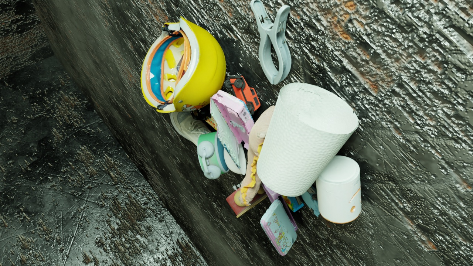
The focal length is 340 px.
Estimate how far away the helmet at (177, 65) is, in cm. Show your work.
Endpoints: (181, 17), (181, 111)
Physical size: about 22.2 cm
Size in pixels = 111 - 17 = 94 px
Distance = focal length * physical size / size in pixels = 340 * 22.2 / 94 = 80.3 cm
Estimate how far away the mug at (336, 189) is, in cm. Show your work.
Endpoints: (337, 155), (340, 223)
Physical size: about 13.1 cm
Size in pixels = sqrt((340 - 337)^2 + (223 - 155)^2) = 68 px
Distance = focal length * physical size / size in pixels = 340 * 13.1 / 68 = 65.5 cm
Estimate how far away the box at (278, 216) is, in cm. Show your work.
Endpoints: (262, 185), (294, 242)
Physical size: about 16.7 cm
Size in pixels = sqrt((294 - 262)^2 + (242 - 185)^2) = 65 px
Distance = focal length * physical size / size in pixels = 340 * 16.7 / 65 = 87.4 cm
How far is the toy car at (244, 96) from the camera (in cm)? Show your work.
Endpoints: (228, 75), (259, 107)
Physical size: about 10.0 cm
Size in pixels = sqrt((259 - 228)^2 + (107 - 75)^2) = 45 px
Distance = focal length * physical size / size in pixels = 340 * 10.0 / 45 = 75.6 cm
